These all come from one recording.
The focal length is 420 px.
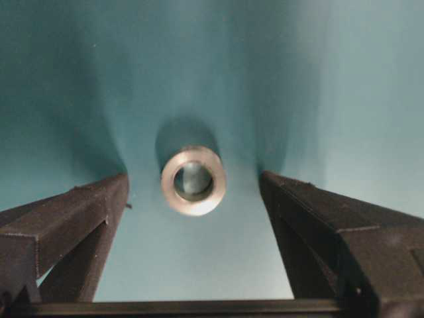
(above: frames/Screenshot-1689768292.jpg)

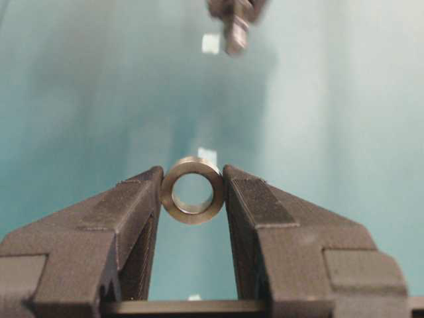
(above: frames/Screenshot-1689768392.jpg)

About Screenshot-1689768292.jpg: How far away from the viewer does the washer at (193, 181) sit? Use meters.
The camera is 0.170 m from the washer at (193, 181).
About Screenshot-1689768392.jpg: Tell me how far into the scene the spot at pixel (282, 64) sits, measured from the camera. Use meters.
I'd say 0.306 m.
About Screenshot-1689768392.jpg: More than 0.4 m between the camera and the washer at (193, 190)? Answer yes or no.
no
